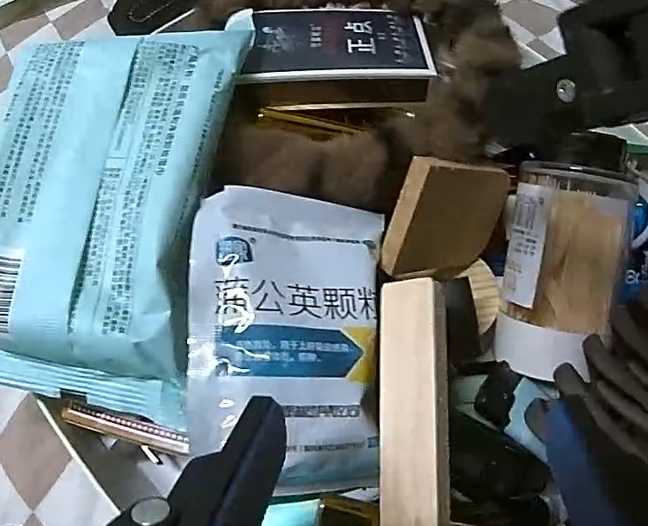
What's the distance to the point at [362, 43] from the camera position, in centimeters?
21.1 cm
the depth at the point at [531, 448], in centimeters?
17.0 cm
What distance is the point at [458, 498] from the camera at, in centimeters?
16.6 cm
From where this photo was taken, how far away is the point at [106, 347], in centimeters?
14.7 cm
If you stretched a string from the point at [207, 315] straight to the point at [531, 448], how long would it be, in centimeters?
11.9 cm
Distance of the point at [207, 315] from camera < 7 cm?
no
